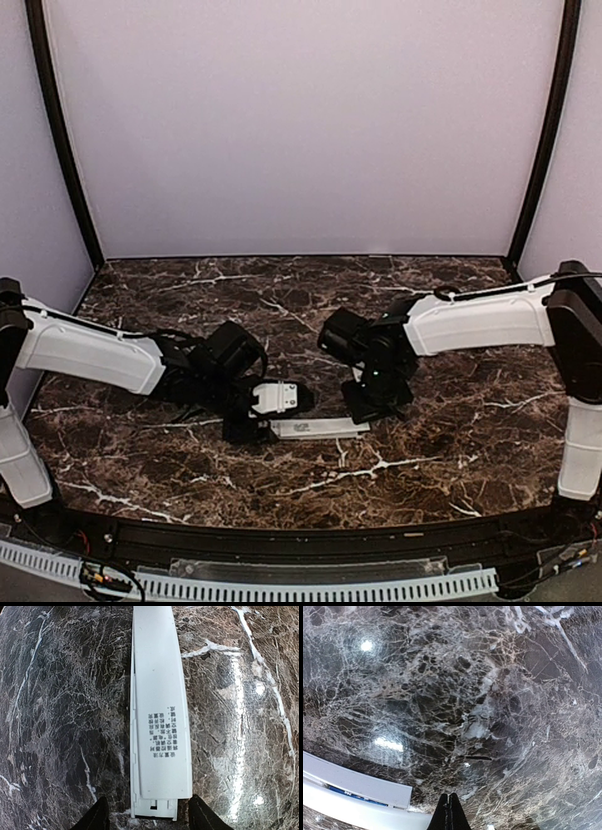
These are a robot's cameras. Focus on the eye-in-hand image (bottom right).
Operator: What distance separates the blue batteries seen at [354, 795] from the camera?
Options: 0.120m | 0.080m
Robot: 0.080m
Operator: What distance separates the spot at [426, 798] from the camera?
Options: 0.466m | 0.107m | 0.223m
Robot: 0.107m
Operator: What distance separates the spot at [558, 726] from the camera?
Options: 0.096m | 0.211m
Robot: 0.096m
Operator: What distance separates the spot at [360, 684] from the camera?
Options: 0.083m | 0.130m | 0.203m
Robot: 0.083m
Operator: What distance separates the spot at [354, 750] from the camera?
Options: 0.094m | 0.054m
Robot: 0.094m
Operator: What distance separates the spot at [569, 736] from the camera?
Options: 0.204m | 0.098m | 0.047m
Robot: 0.098m
